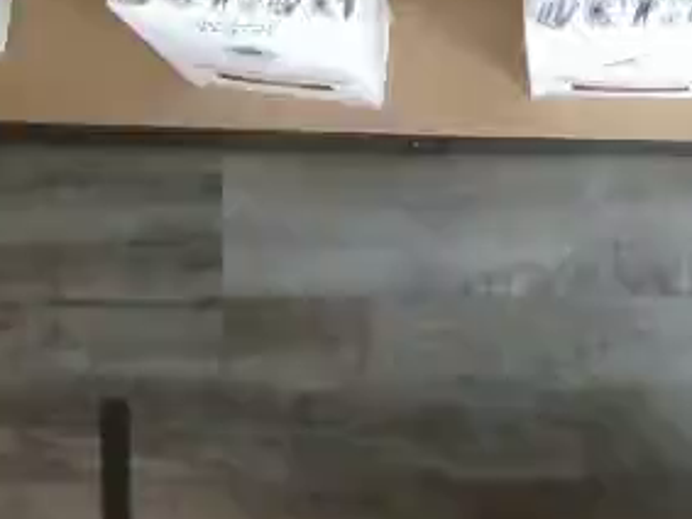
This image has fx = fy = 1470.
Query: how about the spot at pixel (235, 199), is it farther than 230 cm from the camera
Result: No.
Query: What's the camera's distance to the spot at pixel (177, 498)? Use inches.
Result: 39.8
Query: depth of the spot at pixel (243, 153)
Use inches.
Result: 40.5
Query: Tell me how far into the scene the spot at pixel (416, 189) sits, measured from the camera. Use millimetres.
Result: 1010
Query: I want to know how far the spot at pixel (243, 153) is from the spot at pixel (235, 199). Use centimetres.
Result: 3.2
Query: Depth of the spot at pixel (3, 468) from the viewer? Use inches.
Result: 40.5
